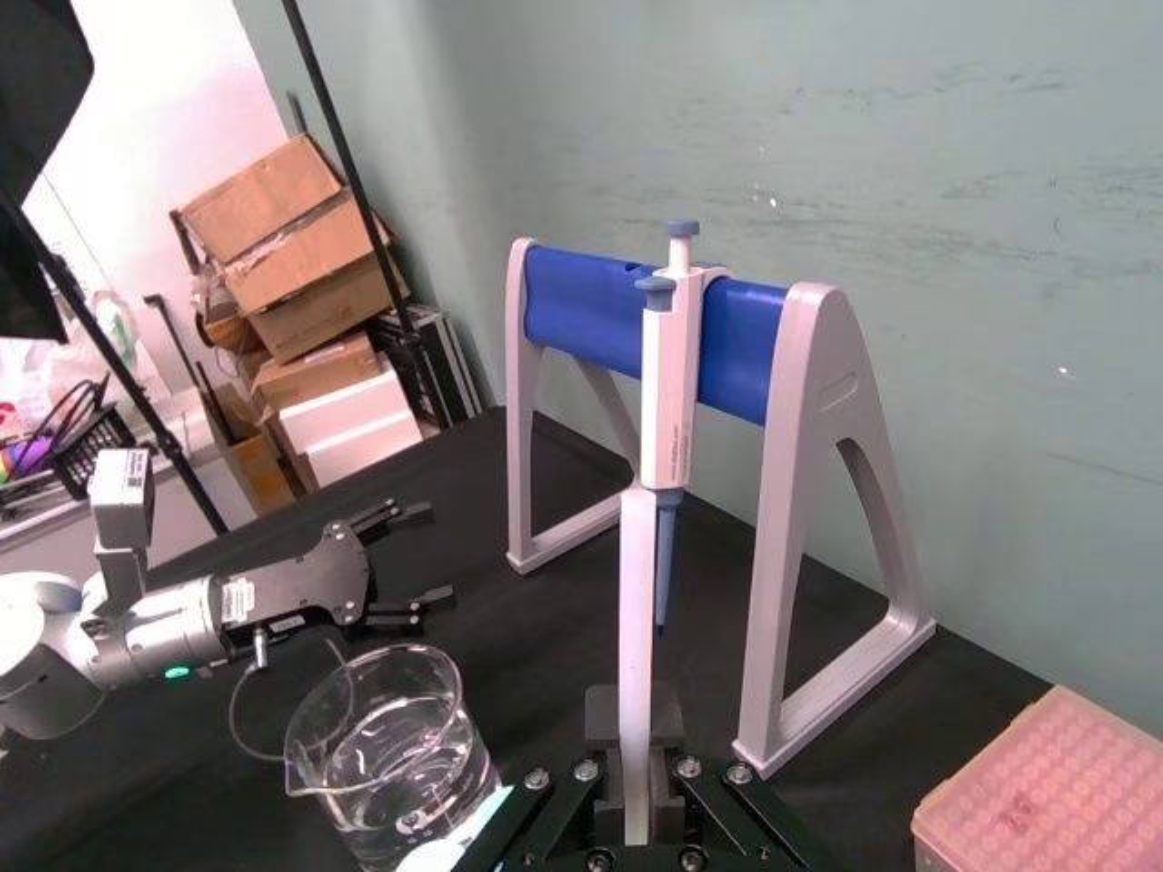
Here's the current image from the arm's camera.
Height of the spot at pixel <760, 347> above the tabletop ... 24.0 centimeters
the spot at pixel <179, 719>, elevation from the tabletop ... 0.0 centimeters
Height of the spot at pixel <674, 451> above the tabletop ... 18.5 centimeters
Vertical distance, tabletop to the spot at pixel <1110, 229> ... 18.5 centimeters
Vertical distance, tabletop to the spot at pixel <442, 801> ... 8.1 centimeters
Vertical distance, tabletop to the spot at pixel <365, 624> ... 9.8 centimeters
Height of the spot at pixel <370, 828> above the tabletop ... 8.5 centimeters
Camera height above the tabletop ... 39.0 centimeters
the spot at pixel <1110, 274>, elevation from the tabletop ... 15.0 centimeters
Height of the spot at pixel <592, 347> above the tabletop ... 21.1 centimeters
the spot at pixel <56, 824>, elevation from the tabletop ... 0.0 centimeters
